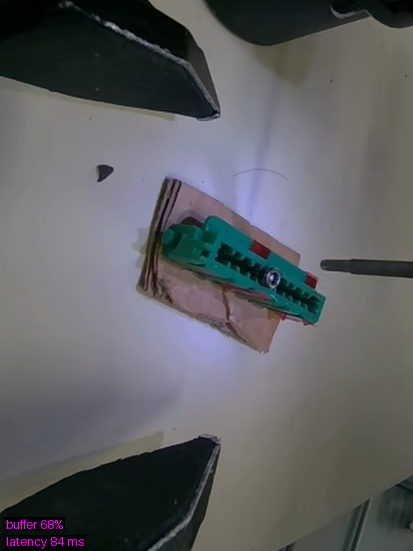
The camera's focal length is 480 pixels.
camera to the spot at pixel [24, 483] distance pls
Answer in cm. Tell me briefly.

Roughly 9.7 centimetres.

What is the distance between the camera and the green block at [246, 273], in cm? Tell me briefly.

Roughly 10.9 centimetres.

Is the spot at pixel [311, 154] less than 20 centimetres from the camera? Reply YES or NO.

YES

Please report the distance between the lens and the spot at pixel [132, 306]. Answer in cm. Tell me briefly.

Estimated at 10.9 centimetres.

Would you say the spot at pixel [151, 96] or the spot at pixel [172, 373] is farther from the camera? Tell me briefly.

Probably the spot at pixel [172, 373].

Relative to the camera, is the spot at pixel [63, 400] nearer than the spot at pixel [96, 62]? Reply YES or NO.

NO

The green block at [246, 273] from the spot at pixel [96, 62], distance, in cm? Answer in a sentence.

They're about 5.7 centimetres apart.

